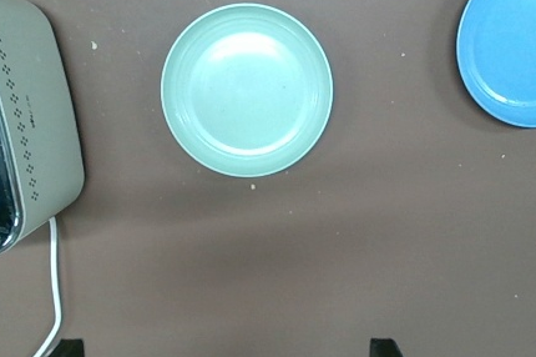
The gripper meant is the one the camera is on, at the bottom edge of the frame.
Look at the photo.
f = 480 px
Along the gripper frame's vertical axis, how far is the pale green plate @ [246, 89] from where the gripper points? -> 11.7 cm up.
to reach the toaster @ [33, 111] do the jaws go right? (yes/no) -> no
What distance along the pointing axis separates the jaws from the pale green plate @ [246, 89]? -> 42.1 cm forward.
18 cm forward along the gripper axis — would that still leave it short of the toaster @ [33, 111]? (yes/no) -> yes
